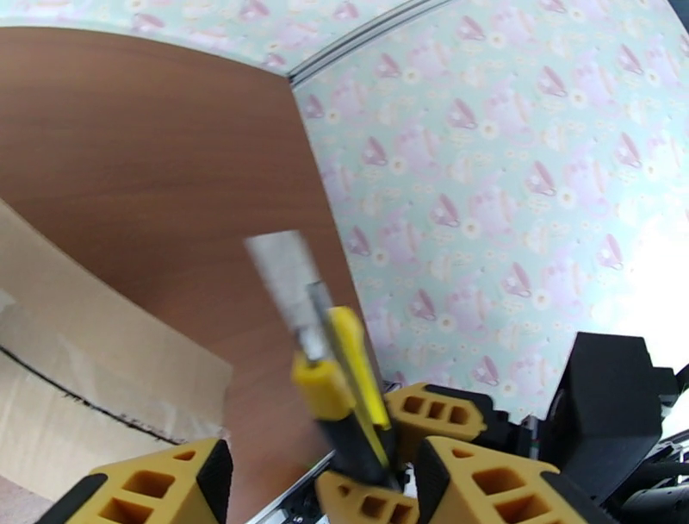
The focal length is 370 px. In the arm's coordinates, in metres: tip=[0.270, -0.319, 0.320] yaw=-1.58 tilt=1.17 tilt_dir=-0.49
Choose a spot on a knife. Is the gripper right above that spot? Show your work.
Knife: at (332, 371)
Spot straight below the gripper: (153, 432)
Offset right in the image ≈ -0.002 m
Offset up in the image ≈ 0.022 m
Image right, in the arm's axes = (cos(yaw), sin(yaw)) = (cos(-1.58), sin(-1.58)) = (-0.009, -1.000)
Image up, in the arm's axes = (-sin(yaw), cos(yaw)) = (1.000, -0.009)
Move = offset right × image right + offset up × image up = -0.002 × (-0.009, -1.000) + 0.022 × (1.000, -0.009) = (0.022, 0.002) m
Goal = tip + move = (0.270, -0.319) + (0.022, 0.002) = (0.292, -0.317) m
Distance to move = √(0.022² + 0.002²) = 0.022 m
Lined up (within 0.02 m)? 0.022 ≥ 0.02, so no
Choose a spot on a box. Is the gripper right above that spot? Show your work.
Box: at (77, 362)
Spot straight below the gripper: (153, 432)
Offset right in the image ≈ -0.048 m
Offset up in the image ≈ 0.029 m
Image right, in the arm's axes = (cos(yaw), sin(yaw)) = (cos(-1.58), sin(-1.58)) = (-0.009, -1.000)
Image up, in the arm's axes = (-sin(yaw), cos(yaw)) = (1.000, -0.009)
Move = offset right × image right + offset up × image up = -0.048 × (-0.009, -1.000) + 0.029 × (1.000, -0.009) = (0.029, 0.048) m
Goal = tip + move = (0.270, -0.319) + (0.029, 0.048) = (0.299, -0.271) m
Distance to move = √(0.029² + 0.048²) = 0.056 m
Lined up (within 0.02 m)? 0.056 ≥ 0.02, so no
